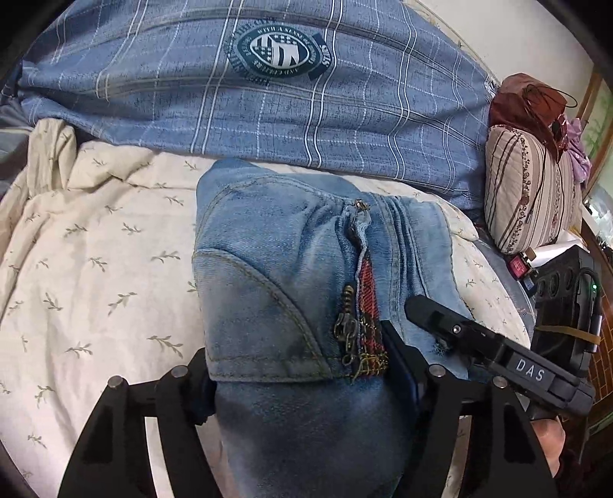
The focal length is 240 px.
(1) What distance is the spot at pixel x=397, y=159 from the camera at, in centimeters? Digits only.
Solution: 35.0
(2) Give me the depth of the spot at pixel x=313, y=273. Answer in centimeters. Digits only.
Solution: 10.4
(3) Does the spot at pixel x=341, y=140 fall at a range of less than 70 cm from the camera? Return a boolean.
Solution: True
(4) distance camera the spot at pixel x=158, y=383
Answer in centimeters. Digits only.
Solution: 6.3
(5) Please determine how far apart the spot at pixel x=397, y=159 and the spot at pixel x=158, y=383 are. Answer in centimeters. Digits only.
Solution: 41.7
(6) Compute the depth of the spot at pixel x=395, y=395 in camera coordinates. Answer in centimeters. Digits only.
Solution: 8.1
